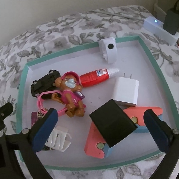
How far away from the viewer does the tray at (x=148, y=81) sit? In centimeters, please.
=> Depth: 18.6 centimeters.
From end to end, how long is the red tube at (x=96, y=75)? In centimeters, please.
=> I'd say 7.3 centimeters.
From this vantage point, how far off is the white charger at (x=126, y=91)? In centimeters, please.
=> The camera is 15.4 centimeters from the white charger at (x=126, y=91).
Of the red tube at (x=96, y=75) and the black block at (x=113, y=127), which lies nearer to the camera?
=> That would be the black block.
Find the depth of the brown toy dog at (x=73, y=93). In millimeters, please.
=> It's 160 millimeters away.
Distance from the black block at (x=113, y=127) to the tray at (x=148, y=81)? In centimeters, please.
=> Just about 12.1 centimeters.
